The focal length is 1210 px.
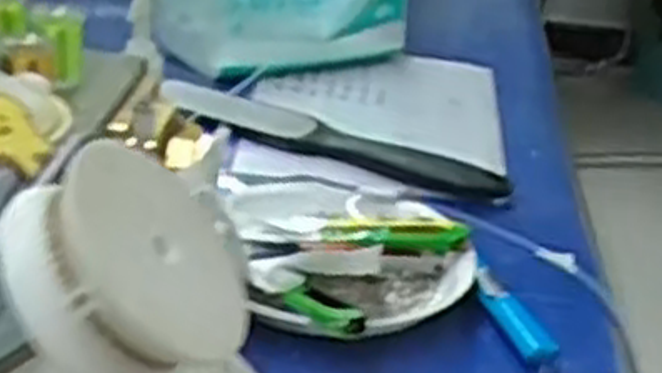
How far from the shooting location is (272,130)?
2.311ft

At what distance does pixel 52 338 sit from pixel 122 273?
0.059 ft

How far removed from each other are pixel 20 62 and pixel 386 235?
19.4cm

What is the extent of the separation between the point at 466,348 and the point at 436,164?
182mm

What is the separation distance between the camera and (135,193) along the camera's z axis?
23.8cm

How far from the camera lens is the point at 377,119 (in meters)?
0.721

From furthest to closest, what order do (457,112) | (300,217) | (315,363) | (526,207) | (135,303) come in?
(457,112) > (526,207) > (300,217) > (315,363) > (135,303)

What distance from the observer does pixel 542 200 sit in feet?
2.225

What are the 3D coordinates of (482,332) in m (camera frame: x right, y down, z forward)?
(0.066, 0.064, 0.531)

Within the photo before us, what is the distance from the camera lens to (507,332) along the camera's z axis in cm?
52.8

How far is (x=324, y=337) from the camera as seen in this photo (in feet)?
1.656

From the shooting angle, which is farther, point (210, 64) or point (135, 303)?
point (210, 64)

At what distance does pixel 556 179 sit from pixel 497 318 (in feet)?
0.570

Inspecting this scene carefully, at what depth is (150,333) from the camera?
21.9cm

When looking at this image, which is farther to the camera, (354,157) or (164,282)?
(354,157)

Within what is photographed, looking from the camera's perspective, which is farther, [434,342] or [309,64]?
[309,64]

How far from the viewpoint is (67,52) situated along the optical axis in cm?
52.2

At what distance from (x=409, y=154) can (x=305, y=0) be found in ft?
0.502

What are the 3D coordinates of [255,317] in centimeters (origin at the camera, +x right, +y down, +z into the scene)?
(-3.1, 5.5, 50.6)

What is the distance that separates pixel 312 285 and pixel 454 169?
17.4 cm

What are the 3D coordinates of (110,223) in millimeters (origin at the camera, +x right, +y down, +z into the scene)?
(-41, 7, 223)

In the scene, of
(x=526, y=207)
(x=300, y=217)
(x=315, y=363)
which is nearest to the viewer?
(x=315, y=363)

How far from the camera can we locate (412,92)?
30.90 inches
